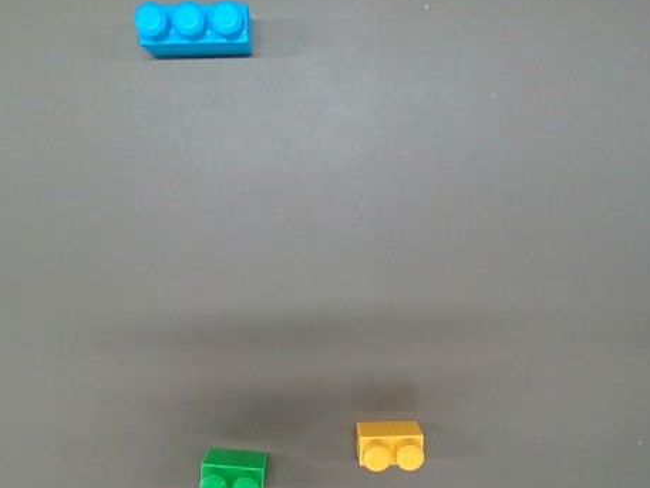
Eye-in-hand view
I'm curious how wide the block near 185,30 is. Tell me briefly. About 4.7 centimeters.
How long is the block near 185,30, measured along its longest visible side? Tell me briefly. Probably 9.2 centimeters.
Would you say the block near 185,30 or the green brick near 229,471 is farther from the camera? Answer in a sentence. The green brick is the farther one.
